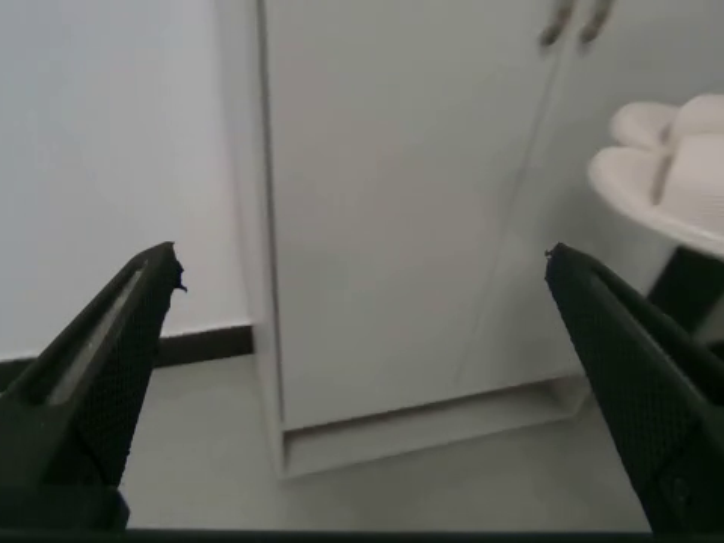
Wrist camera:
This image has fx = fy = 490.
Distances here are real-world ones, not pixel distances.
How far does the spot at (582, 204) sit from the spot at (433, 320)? Straight line: 6.9 inches.
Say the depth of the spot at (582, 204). It's about 18.3 inches away.
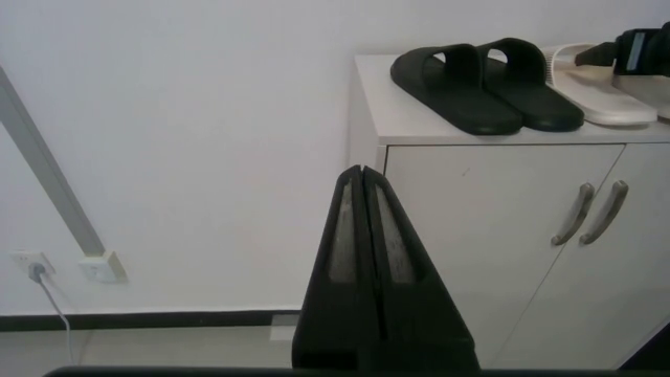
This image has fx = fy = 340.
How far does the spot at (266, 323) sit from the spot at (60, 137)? Straight line: 21.9 inches.
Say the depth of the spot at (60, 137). It's about 20.2 inches away.
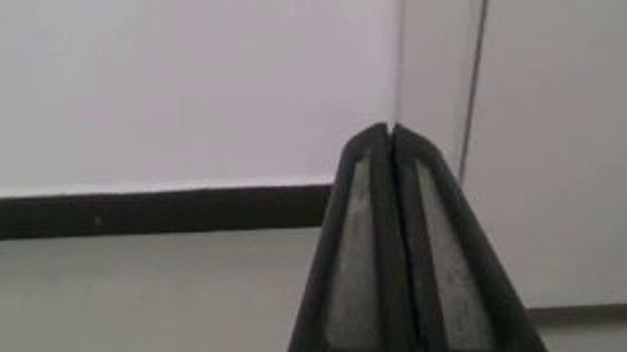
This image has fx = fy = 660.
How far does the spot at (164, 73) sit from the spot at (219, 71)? Straight line: 2.0 inches.
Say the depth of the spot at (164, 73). It's about 24.9 inches away.
